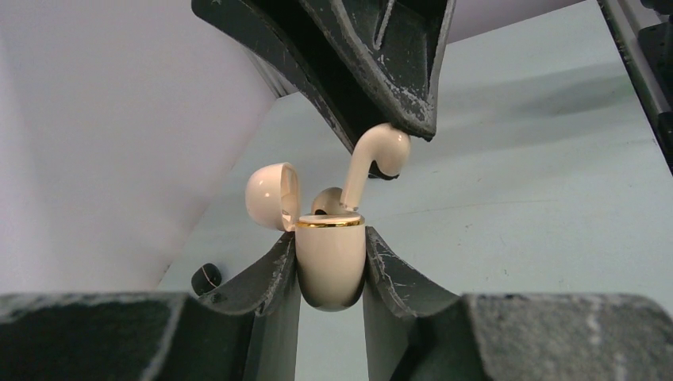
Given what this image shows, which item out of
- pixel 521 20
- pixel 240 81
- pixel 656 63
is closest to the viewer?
pixel 656 63

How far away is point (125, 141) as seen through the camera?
0.596 m

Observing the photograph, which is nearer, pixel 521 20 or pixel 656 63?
pixel 656 63

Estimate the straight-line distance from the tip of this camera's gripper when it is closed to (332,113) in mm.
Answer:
54

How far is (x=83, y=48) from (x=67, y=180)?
0.733 feet

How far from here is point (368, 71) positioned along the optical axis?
10.6 centimetres

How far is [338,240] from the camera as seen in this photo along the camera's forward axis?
0.101 m

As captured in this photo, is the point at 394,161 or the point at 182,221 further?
the point at 182,221

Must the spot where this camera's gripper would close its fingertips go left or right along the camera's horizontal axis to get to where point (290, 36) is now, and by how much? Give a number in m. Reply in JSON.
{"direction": "left", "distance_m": 0.018}

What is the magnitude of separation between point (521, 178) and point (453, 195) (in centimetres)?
7.9

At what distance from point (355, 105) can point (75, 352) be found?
0.109 metres

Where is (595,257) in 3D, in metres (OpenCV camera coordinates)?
(0.232, 0.060, 0.305)

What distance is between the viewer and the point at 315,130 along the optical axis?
70.9 cm

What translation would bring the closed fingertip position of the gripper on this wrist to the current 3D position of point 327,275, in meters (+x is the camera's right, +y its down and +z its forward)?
(-0.002, 0.006, -0.047)

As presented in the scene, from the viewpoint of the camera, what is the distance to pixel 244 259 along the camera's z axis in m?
0.534

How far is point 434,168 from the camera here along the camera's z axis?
0.476 metres

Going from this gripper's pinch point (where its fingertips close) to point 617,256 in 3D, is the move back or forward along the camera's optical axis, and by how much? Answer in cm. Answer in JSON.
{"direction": "forward", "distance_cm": 14.9}

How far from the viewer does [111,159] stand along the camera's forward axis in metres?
0.573

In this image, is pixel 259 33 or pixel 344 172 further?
pixel 344 172

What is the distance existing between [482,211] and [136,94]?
0.617 metres

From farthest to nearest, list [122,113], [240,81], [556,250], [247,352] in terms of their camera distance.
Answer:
[240,81], [122,113], [556,250], [247,352]

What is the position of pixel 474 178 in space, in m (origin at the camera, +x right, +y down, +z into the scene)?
(0.171, -0.015, 0.430)

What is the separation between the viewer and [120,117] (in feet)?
1.949

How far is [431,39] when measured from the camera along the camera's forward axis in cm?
13.0

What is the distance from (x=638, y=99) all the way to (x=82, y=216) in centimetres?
77.8

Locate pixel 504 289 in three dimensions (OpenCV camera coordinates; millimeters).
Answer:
(158, 94, 324)

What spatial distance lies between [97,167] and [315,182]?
0.357m
